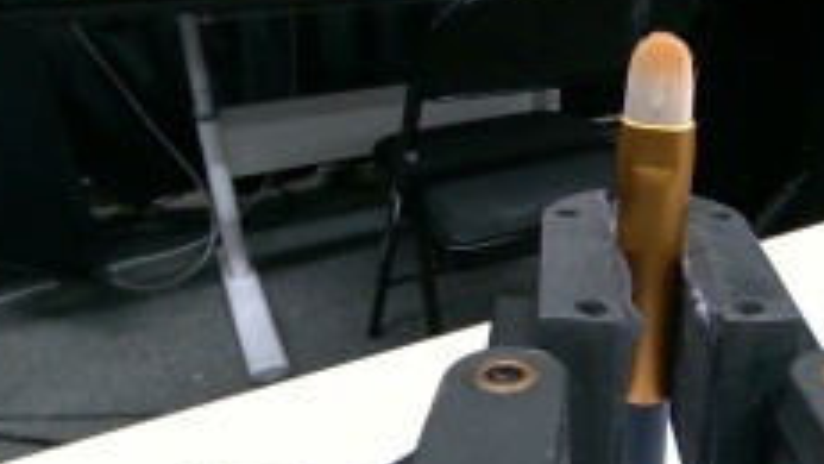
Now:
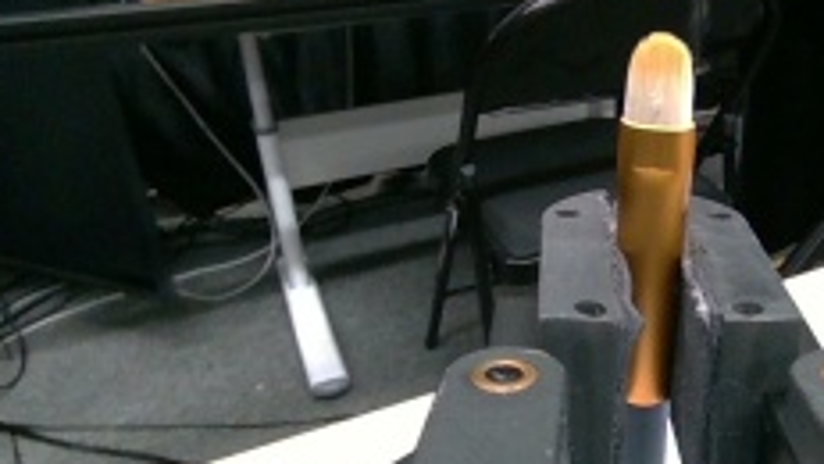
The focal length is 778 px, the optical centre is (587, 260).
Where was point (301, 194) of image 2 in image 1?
[242, 183]
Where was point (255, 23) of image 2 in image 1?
[196, 4]
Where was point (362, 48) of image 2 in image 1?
[306, 36]
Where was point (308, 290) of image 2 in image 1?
[248, 280]
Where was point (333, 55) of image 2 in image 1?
[277, 43]
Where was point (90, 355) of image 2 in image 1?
[19, 344]
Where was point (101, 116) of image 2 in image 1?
[33, 98]
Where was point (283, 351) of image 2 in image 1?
[222, 341]
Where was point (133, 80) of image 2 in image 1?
[67, 63]
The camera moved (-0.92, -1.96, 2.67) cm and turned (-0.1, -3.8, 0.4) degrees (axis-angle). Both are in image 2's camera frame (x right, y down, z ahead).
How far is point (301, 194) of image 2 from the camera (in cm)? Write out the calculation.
Same point in image 1: (242, 183)
Lens distortion: small
Without the rotation = (242, 183) rotated by (0.1, 3.8, -0.4) degrees = (302, 186)
Shift in y = 186 − 194 = -8 px, too small to triangulate
Depth by eye ≈ 191.0 cm
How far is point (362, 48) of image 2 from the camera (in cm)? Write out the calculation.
Same point in image 1: (306, 36)
Lens distortion: small
Without the rotation = (306, 36) rotated by (0.1, 3.8, -0.4) degrees = (361, 41)
Shift in y = 41 − 48 = -7 px, too small to triangulate
Depth by eye ≈ 172.8 cm
